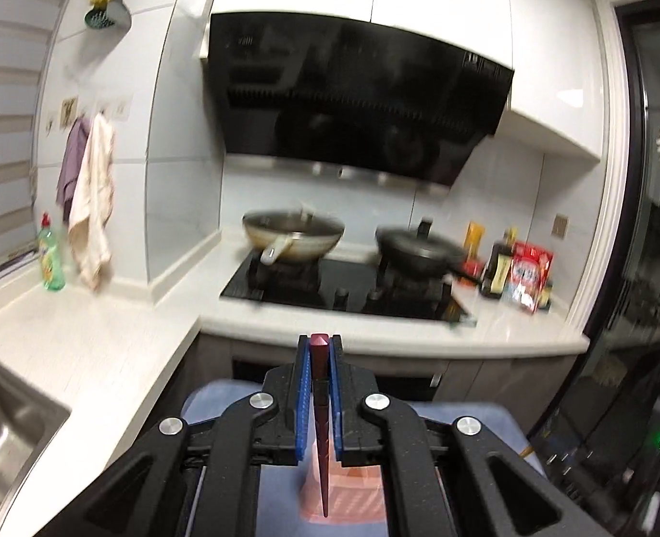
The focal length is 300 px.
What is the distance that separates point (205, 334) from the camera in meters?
0.688

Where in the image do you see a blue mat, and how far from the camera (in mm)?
(218, 396), 509 mm

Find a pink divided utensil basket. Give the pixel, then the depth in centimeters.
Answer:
(353, 498), 28.0 centimeters

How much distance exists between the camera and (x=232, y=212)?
1.171 m

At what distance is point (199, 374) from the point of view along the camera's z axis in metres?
0.726

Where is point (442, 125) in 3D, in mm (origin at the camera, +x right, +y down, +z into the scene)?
(372, -466, 841)

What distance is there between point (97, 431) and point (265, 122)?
0.978m

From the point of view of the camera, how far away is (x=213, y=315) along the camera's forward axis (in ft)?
2.215

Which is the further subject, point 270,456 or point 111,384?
point 111,384

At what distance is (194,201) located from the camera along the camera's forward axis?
2.851 ft

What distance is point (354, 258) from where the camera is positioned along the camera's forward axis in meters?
1.233

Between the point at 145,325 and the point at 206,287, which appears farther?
the point at 206,287

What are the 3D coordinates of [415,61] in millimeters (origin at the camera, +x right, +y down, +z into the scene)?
(241, -566, 644)

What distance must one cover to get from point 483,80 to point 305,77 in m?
0.522

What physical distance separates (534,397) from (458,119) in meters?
1.032

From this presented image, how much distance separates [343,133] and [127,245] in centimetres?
76.3

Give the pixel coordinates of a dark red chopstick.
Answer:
[321,440]

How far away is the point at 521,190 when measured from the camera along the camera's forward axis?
1.168m

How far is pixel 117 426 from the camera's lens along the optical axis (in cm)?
31.7

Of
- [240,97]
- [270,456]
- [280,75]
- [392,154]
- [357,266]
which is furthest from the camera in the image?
[357,266]

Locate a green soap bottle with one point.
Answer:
(51, 262)
